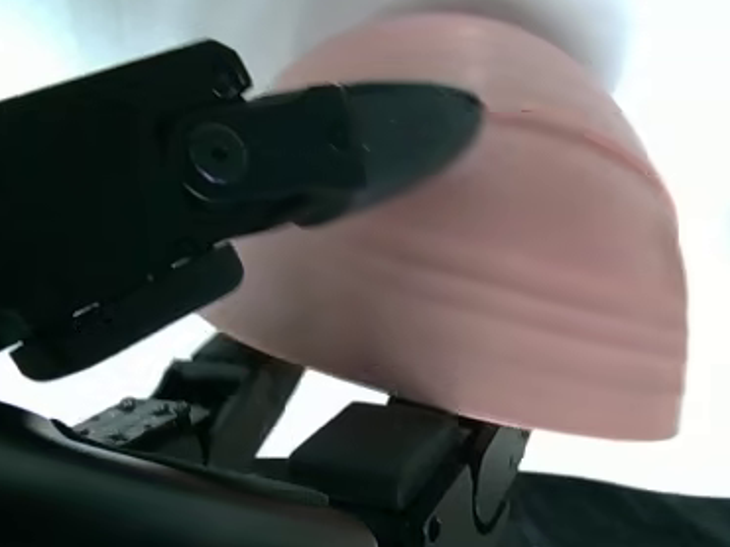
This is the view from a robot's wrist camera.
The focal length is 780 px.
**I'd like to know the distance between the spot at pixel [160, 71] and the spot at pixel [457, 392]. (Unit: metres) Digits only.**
0.066

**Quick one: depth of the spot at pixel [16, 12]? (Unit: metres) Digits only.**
0.204

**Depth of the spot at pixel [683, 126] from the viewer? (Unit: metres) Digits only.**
0.233

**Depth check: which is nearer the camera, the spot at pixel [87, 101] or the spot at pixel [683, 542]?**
spot at pixel [87, 101]

